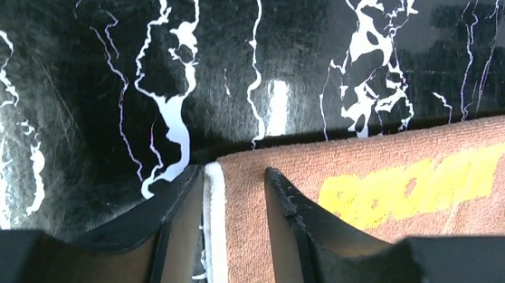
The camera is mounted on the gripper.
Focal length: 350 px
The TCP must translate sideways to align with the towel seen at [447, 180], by 12.8 cm right.
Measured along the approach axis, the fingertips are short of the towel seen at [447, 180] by 3.3 cm.
